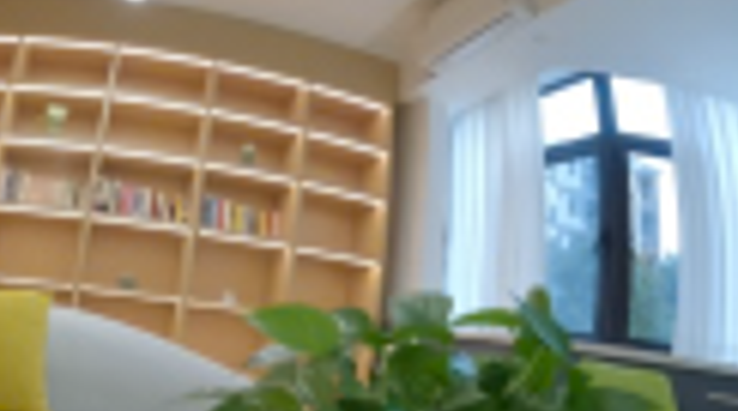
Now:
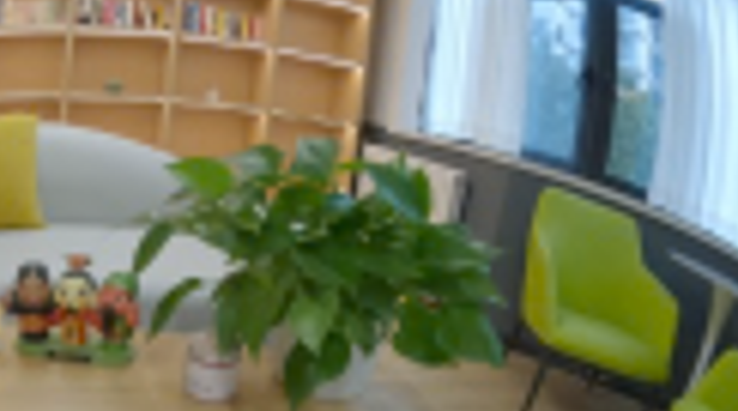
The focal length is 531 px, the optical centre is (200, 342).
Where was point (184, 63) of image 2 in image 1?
[200, 261]
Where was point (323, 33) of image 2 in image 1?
[339, 230]
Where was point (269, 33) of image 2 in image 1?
[286, 230]
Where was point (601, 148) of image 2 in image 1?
[622, 310]
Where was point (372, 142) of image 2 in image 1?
hidden
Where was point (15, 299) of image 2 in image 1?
out of view
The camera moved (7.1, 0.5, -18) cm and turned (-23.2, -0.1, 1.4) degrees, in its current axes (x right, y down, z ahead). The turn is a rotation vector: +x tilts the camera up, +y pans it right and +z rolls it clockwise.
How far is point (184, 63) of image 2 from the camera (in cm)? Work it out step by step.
Match in image 1: (200, 261)
Lens distortion: too large to triangulate
Depth: about 270.7 cm
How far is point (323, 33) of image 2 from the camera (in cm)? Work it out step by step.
Match in image 1: (339, 230)
Lens distortion: too large to triangulate
Depth: about 278.3 cm
